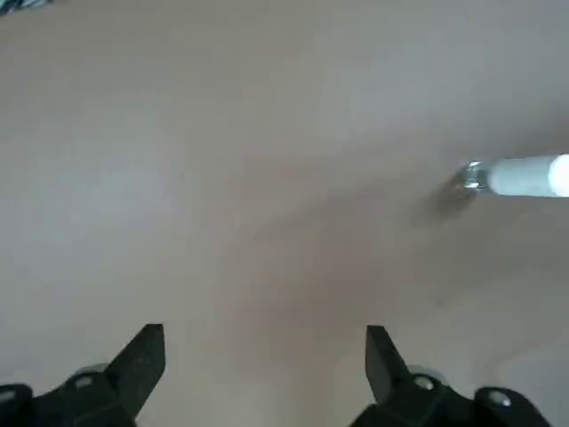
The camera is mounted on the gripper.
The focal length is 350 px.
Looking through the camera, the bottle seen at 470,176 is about 648 mm away.
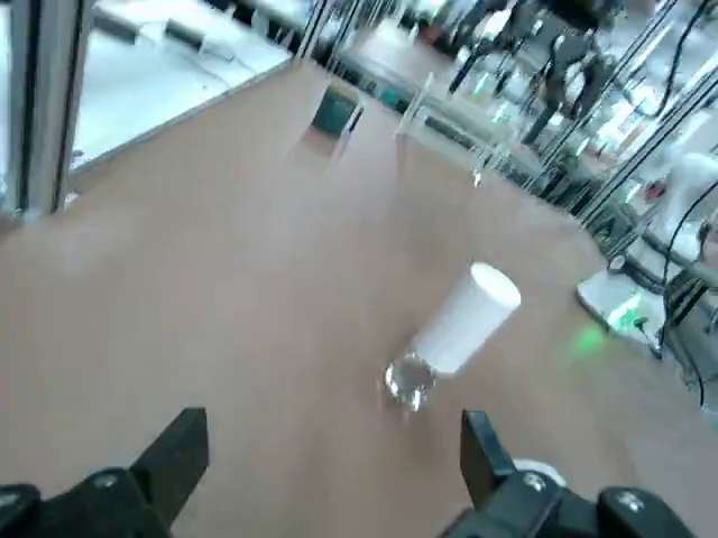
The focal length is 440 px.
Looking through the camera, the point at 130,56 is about 918 mm away.
